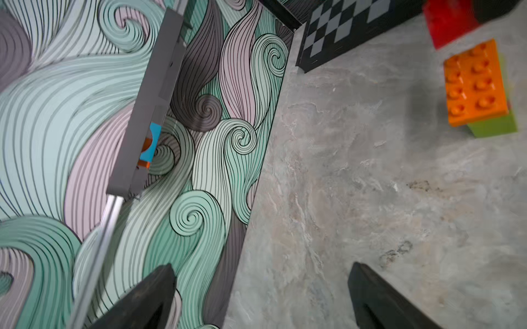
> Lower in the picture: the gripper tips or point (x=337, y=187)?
The gripper tips are lower in the picture.
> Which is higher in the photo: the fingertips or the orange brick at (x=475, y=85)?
In the photo, the orange brick at (x=475, y=85) appears higher than the fingertips.
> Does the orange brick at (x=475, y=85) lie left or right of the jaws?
The orange brick at (x=475, y=85)? right.
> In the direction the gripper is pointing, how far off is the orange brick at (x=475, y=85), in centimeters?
10.6 cm in the pointing direction.
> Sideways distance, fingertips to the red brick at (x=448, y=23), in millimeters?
Just about 136 mm to the right.
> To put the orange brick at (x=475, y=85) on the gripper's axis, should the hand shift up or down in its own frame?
Go up.
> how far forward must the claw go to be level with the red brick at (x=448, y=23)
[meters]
It's 0.100 m.
